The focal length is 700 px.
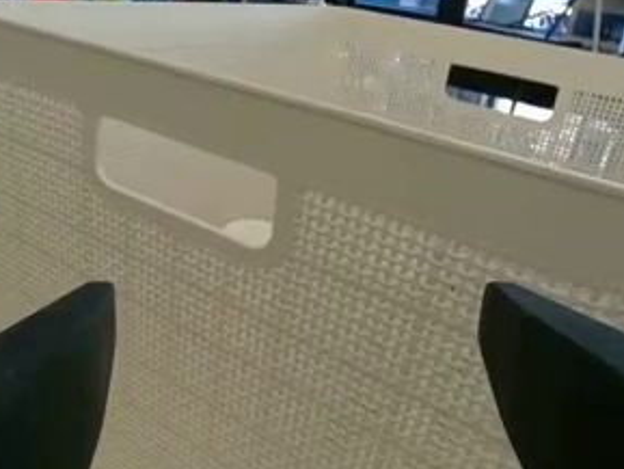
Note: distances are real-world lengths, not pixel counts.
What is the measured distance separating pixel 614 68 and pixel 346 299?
354 millimetres

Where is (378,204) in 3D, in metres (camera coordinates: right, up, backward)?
(0.018, 0.009, -0.197)

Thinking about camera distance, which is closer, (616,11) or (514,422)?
(514,422)

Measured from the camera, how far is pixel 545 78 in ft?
1.678

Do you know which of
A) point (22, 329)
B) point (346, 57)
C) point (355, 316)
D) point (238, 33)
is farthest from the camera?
point (346, 57)

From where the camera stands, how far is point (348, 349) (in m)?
0.219

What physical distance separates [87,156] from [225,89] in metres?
0.076

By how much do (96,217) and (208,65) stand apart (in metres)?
0.203

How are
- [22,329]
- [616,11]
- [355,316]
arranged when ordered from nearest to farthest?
[22,329], [355,316], [616,11]

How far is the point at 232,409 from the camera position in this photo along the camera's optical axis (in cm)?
25.4

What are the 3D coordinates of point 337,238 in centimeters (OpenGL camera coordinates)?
(0.7, -0.1, -20.8)

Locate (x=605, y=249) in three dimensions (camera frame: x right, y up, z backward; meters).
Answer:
(0.067, -0.003, -0.172)

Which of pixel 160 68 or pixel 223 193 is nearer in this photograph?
pixel 160 68

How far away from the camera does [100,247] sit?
0.879 feet

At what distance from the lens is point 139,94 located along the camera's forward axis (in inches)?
9.13

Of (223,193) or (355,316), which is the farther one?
(223,193)

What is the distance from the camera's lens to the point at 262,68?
1.609 feet

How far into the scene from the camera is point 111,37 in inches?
14.24

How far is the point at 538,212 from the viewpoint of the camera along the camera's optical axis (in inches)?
6.91

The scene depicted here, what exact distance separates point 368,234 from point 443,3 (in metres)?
1.073

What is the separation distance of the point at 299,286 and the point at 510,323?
0.409 feet

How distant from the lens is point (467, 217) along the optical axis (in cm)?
18.5

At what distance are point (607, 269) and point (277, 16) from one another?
367 millimetres
